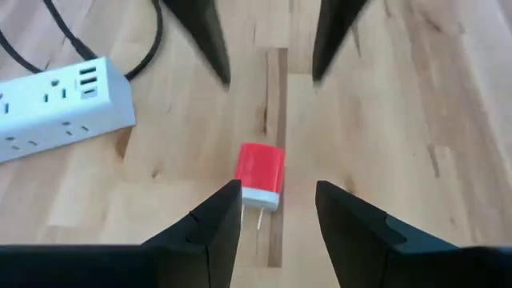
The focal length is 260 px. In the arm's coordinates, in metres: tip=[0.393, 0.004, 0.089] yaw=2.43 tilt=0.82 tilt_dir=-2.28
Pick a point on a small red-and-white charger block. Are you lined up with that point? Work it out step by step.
Small red-and-white charger block: at (261, 174)
Going straight down, the gripper lands at: (273, 228)
Gap right in the image ~ -0.009 m
Gap up in the image ~ 0.028 m
Image right, in the arm's axes = (cos(yaw), sin(yaw)) = (cos(2.43), sin(2.43)) = (-0.757, 0.653)
Image up, in the arm's axes = (-sin(yaw), cos(yaw)) = (-0.653, -0.757)
Move = gap right * image right + gap up * image up = -0.009 * (-0.757, 0.653) + 0.028 * (-0.653, -0.757) = (-0.011, -0.027) m
Target = tip + move = (0.393, 0.004) + (-0.011, -0.027) = (0.382, -0.023) m
Distance to move = sqrt((-0.011)**2 + (-0.027)**2) = 0.029 m
Lined up (within 0.02 m)? 0.029 >= 0.02, so no
